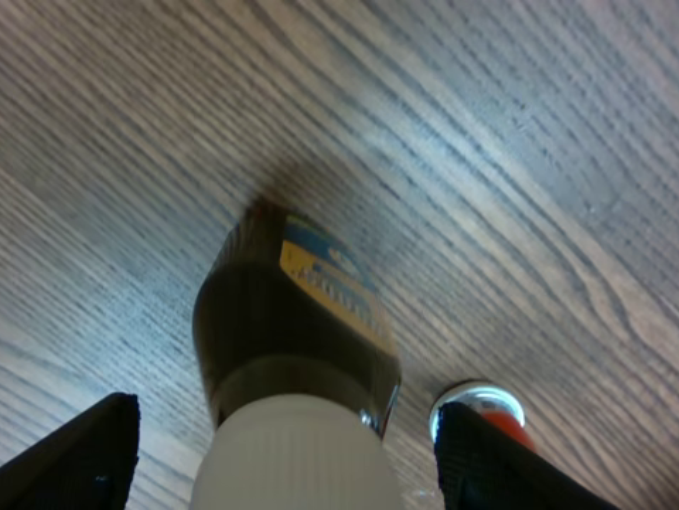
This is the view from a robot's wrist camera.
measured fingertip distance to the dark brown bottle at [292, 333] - 2 cm
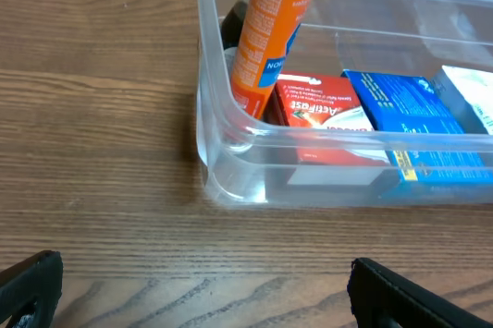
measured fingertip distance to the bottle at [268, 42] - 12 cm
